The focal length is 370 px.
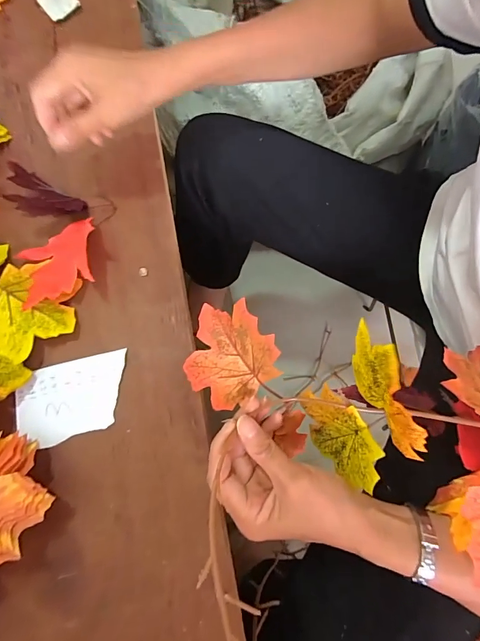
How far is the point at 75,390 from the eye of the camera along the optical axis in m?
0.337

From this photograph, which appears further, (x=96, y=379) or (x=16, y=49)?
(x=16, y=49)

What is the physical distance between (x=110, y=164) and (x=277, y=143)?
0.181 meters

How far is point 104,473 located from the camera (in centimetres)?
32.2

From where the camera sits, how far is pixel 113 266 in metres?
0.370

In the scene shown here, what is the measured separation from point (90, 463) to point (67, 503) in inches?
1.30

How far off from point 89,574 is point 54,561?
3.0 centimetres

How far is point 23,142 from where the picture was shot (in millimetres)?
424

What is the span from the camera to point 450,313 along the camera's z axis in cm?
37.5

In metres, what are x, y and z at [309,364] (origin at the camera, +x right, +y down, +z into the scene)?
(0.150, 0.092, 0.782)

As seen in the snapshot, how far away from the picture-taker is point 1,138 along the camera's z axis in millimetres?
426

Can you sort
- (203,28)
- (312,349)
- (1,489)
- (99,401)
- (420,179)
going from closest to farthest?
(1,489) → (99,401) → (420,179) → (203,28) → (312,349)

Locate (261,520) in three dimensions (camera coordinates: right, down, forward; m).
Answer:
(0.016, 0.138, 0.263)

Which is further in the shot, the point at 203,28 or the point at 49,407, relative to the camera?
the point at 203,28

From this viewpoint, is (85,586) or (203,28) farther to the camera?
(203,28)

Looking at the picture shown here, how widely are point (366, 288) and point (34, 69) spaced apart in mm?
506

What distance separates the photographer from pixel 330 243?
43.8 cm

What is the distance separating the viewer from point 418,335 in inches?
21.34

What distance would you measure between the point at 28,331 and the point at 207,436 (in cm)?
18.5

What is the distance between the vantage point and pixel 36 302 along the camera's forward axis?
0.346m

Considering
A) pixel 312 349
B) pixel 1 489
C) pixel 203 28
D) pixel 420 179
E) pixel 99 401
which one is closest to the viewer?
pixel 1 489

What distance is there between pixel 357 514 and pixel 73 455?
0.232 metres

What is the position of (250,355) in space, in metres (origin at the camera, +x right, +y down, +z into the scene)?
(0.010, 0.029, 0.315)
